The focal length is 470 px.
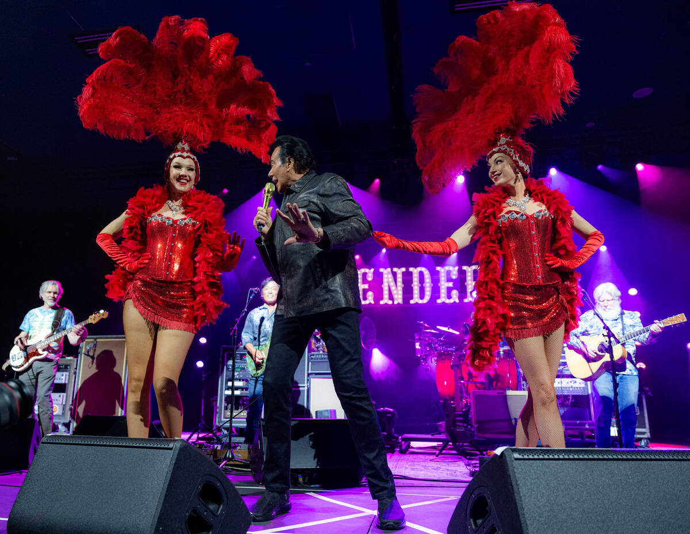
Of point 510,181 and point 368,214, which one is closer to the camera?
point 510,181

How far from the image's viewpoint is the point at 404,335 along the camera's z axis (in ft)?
30.0

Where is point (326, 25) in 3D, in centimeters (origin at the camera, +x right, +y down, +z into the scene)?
(-22, -290, 568)

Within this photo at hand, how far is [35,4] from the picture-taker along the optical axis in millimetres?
5262

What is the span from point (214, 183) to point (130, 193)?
1.69 metres

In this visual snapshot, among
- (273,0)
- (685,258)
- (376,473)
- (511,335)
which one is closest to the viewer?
(376,473)

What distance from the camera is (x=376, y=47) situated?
20.1ft

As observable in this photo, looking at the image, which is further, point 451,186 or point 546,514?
point 451,186

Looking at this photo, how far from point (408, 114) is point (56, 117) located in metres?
5.67

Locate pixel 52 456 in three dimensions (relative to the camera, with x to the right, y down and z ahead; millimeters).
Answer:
(-905, 585, 1464)

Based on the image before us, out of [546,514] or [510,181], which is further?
[510,181]

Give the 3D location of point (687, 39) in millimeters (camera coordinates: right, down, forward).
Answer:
(4349, -2888, 6008)

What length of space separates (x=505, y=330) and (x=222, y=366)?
5.13 m

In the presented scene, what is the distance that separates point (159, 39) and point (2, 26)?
408cm

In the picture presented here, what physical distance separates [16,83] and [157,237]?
18.8 ft

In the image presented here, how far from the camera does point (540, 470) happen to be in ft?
3.79

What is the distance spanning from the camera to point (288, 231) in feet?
8.00

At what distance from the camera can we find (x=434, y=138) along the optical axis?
2.94 metres

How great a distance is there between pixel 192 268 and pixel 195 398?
6637 mm

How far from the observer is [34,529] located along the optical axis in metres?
1.33

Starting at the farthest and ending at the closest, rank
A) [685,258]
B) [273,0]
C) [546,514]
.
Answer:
[685,258] > [273,0] > [546,514]

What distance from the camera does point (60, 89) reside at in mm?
6797

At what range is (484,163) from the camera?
29.6 ft
